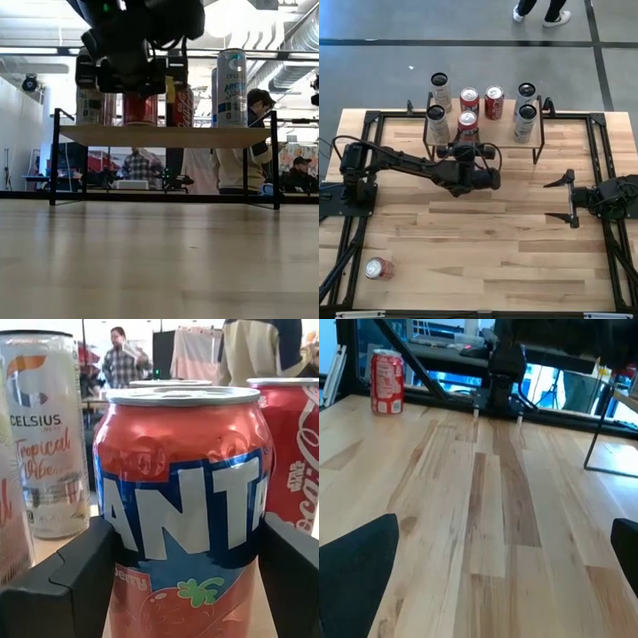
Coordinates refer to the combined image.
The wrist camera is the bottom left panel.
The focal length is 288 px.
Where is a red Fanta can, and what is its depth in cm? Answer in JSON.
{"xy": [181, 506], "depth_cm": 8.3}
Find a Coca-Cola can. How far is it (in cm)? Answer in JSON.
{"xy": [301, 452], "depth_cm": 18.3}
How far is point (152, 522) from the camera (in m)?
0.086
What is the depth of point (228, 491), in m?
0.084
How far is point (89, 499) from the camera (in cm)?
25.4
